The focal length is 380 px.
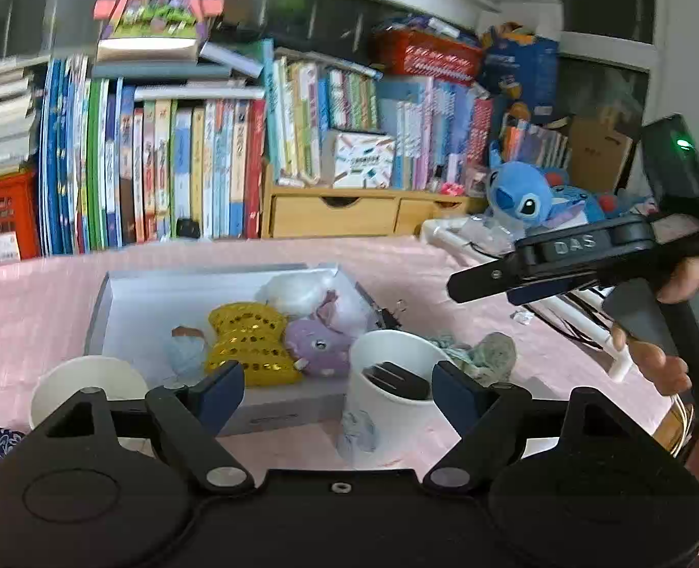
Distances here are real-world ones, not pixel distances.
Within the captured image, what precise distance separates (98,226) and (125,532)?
589 mm

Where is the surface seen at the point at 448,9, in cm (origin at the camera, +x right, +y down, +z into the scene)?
(24.3, -65.7, 72.2)

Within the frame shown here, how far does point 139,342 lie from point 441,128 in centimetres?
66.4

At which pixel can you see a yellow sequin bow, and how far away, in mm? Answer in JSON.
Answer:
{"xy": [248, 343], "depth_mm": 321}

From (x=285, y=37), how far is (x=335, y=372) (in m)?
0.547

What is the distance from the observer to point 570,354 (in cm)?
44.6

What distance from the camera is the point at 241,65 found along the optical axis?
49.3 cm

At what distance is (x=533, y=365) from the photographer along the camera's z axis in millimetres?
413

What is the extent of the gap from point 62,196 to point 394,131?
57.2 cm

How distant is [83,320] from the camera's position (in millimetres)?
344

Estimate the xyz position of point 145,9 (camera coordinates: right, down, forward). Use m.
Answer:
(-0.320, -0.432, 0.422)

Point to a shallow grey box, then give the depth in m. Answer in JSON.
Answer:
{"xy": [103, 304], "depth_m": 0.342}

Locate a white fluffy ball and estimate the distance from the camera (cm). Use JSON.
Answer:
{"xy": [292, 292], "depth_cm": 39.1}

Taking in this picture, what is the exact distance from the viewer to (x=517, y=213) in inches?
26.02

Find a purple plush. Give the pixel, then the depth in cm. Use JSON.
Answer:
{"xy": [314, 345], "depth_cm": 33.3}

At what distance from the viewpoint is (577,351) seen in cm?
45.6

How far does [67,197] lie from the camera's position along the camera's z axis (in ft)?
1.406

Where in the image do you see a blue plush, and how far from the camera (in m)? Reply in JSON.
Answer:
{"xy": [523, 198], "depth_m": 0.649}

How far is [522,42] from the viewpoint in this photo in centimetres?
63.7

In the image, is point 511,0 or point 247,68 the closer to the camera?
point 247,68

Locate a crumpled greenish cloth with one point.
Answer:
[488, 353]

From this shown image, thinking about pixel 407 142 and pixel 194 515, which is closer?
pixel 194 515

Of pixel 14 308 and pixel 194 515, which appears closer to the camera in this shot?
pixel 194 515
